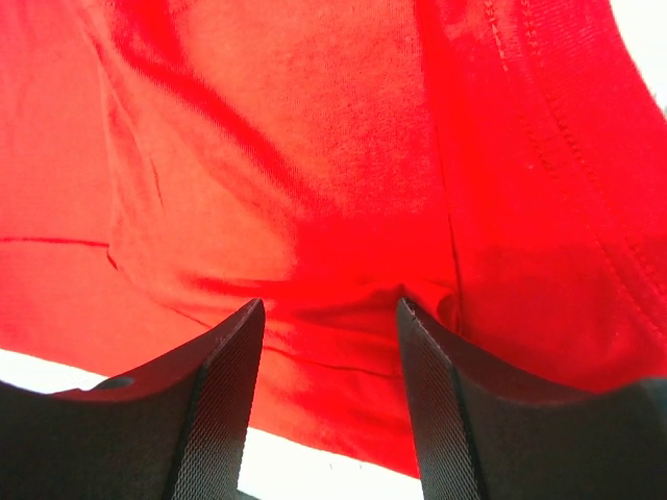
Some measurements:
(1) How far would the fingers have to move in a straight line to touch the red cloth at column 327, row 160?
Solution: About 2.1 inches
